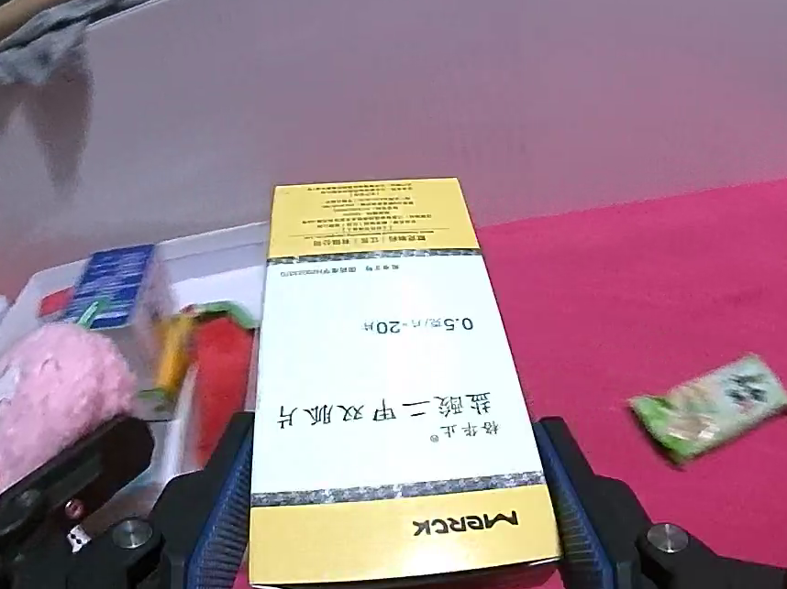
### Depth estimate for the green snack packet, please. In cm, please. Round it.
Approximately 26 centimetres.

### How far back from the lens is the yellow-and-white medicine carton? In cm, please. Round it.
Approximately 11 centimetres.

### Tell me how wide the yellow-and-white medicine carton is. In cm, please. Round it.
Approximately 5 centimetres.

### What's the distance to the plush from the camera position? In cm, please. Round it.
Approximately 13 centimetres.

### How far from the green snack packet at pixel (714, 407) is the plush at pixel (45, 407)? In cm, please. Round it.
Approximately 30 centimetres.

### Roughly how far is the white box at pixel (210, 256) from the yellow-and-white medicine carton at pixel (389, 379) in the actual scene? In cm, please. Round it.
Approximately 40 centimetres.

